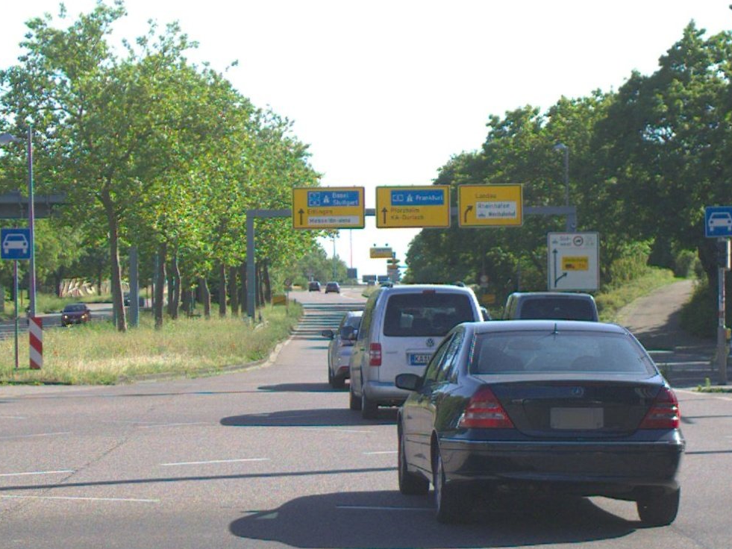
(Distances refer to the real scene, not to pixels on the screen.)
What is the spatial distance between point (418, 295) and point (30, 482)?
13.1 meters

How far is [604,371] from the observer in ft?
56.0

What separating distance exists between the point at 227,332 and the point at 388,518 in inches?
1890

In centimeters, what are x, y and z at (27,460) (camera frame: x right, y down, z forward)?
(-329, 180, 2482)

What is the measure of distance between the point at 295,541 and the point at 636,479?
7.34 feet

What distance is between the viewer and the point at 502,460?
1679 cm

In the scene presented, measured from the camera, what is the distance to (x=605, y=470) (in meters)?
16.6

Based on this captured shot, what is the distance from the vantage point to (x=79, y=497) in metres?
20.0

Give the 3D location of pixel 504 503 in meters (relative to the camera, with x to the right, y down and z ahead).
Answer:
(0.93, 1.53, 17.27)

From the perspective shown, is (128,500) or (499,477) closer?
(499,477)

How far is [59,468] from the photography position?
77.6ft

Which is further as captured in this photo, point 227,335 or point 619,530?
point 227,335

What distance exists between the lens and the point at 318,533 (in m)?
17.1

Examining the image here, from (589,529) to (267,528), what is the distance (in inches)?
86.5

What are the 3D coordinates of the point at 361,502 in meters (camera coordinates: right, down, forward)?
(-0.03, 1.76, 19.82)

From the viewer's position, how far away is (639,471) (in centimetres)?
1662

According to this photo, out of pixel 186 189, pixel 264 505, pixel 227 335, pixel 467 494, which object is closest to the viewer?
pixel 467 494

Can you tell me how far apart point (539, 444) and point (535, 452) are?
9 centimetres

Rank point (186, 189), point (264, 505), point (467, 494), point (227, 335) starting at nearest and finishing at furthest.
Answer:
1. point (467, 494)
2. point (264, 505)
3. point (227, 335)
4. point (186, 189)

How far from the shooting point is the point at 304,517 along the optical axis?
60.4 feet

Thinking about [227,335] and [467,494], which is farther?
[227,335]

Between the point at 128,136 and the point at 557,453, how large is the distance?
207 ft

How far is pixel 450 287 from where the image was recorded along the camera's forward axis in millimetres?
33953
